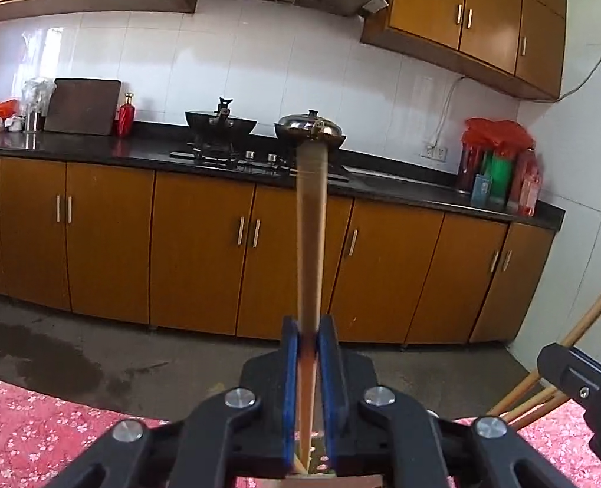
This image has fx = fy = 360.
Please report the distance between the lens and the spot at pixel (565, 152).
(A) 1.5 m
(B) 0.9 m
(A)
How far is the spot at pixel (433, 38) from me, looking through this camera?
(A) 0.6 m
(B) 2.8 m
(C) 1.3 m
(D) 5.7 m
(C)
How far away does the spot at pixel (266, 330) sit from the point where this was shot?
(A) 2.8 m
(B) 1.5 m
(B)
